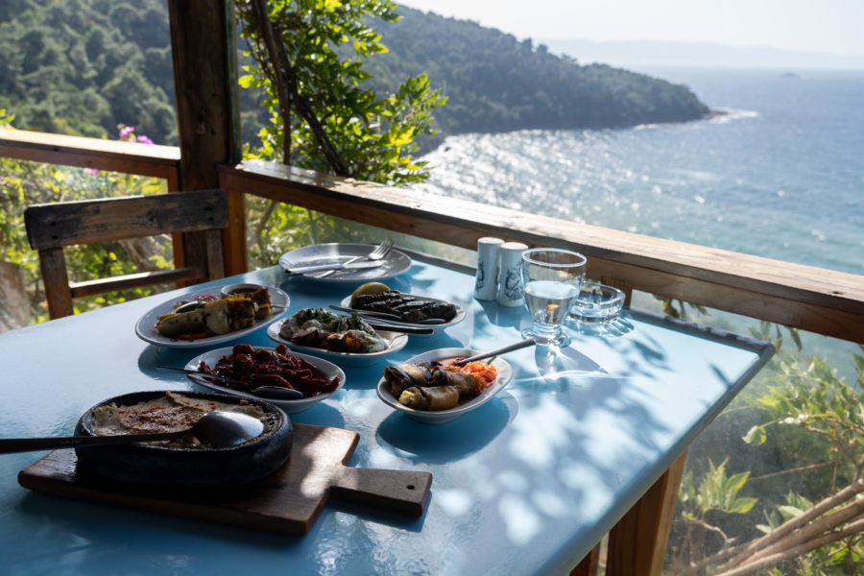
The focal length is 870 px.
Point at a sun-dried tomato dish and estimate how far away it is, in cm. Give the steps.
Position in the image: (270, 371)
Endpoints: (202, 361), (338, 381)
Span in pixels = sqrt((338 - 202)^2 + (381 - 361)^2) = 137 px
Actual span: about 16.7 cm
Depth = focal length * actual span / span in pixels = 870 * 16.7 / 137 = 106.1 cm
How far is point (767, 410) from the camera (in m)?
1.514
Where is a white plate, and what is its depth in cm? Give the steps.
Position in the image: (283, 405)
Endpoints: (183, 367), (339, 388)
Span in pixels = sqrt((339 - 183)^2 + (388 - 367)^2) = 157 px
Actual span: about 19.4 cm
Depth = focal length * actual span / span in pixels = 870 * 19.4 / 157 = 107.5 cm
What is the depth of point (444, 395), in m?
0.995
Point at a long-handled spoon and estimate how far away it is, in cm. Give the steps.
Position in the image: (240, 385)
Endpoints: (156, 366), (301, 396)
Span in pixels = sqrt((301 - 156)^2 + (396 - 366)^2) = 148 px
Actual span: about 17.2 cm
Depth = focal length * actual span / span in pixels = 870 * 17.2 / 148 = 101.1 cm
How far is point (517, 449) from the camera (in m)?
0.960
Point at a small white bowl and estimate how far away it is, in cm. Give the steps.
Position in the image: (452, 411)
Endpoints: (385, 403), (512, 372)
Span in pixels = sqrt((512 - 385)^2 + (403 - 372)^2) = 131 px
Actual span: about 15.3 cm
Depth = focal length * actual span / span in pixels = 870 * 15.3 / 131 = 101.6 cm
